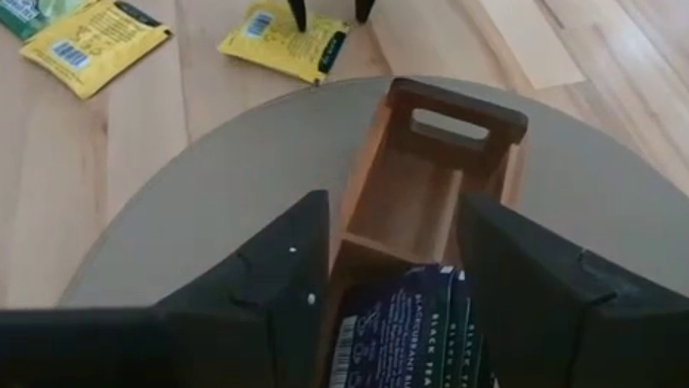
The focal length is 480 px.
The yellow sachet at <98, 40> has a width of 7.2 centimeters.
